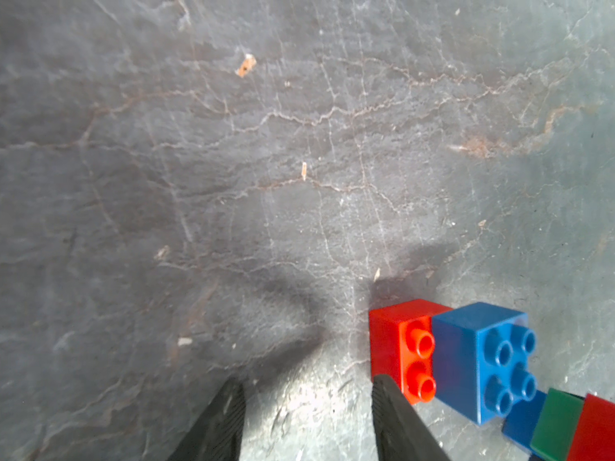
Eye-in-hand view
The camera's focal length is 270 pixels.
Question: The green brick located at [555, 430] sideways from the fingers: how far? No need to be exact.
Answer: right 12 cm

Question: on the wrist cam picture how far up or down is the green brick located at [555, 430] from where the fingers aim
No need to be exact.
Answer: down 5 cm

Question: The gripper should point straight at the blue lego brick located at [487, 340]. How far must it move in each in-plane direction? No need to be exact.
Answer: right 7 cm, then up 1 cm

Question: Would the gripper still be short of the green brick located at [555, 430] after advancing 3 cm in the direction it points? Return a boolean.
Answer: false

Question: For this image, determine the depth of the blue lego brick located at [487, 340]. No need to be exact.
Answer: about 10 cm

